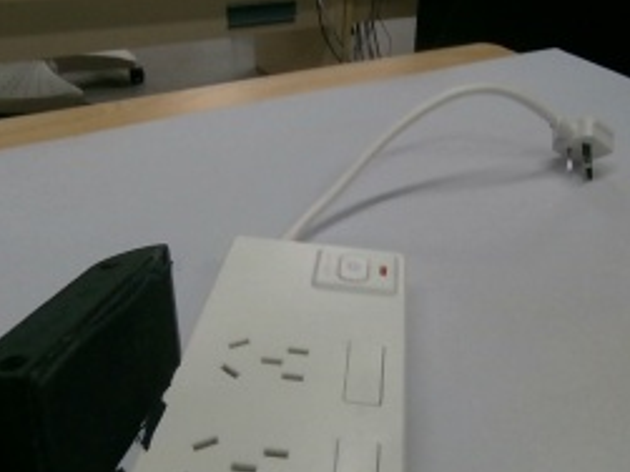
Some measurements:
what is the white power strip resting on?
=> it's resting on a pale table with a wooden edge.
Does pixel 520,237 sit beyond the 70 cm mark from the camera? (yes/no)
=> no
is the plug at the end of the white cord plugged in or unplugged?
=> unplugged
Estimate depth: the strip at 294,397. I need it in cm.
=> approx. 19.6 cm
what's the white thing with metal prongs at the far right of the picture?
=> plug
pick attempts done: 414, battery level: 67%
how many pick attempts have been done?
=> 414 pick attempts have been done.
